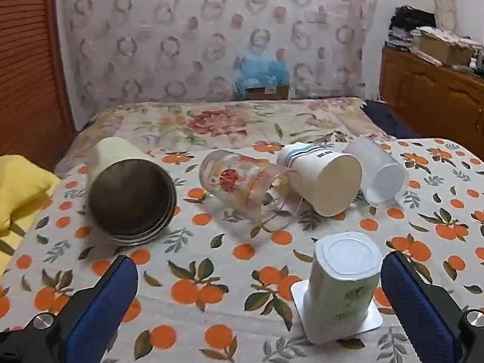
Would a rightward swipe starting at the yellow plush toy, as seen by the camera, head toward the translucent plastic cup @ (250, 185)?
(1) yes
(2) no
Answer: 1
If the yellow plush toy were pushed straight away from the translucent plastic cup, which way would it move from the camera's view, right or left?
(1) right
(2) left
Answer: 2
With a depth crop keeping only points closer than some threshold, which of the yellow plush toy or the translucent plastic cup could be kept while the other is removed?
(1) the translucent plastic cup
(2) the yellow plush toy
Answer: 1
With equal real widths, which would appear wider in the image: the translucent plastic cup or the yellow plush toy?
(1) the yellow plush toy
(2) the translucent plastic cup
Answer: 2
